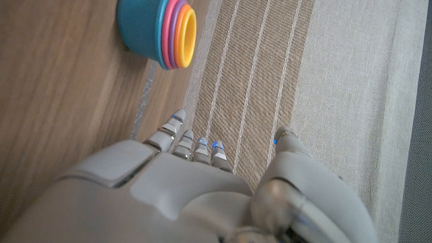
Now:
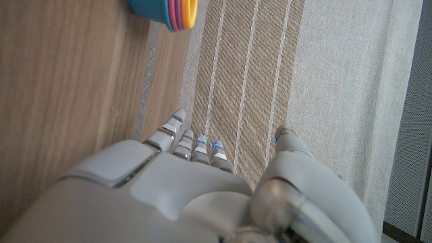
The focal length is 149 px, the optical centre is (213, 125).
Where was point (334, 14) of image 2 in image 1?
[334, 49]
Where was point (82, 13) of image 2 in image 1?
[66, 59]
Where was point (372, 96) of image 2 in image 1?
[377, 131]
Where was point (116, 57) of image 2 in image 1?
[105, 94]
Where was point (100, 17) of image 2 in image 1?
[89, 59]
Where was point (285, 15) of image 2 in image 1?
[286, 48]
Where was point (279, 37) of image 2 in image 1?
[280, 68]
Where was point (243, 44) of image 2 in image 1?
[244, 72]
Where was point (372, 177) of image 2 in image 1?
[381, 219]
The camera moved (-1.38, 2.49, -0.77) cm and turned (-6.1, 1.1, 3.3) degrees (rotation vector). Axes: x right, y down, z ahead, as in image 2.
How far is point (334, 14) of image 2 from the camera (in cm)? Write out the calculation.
Same point in image 1: (334, 49)
Lens distortion: small, but non-square pixels can throw off triangulation
Depth by eye ≈ 50.8 cm
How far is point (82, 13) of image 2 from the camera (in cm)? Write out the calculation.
Same point in image 1: (66, 59)
Lens distortion: small, but non-square pixels can throw off triangulation
Depth by eye ≈ 10.1 cm
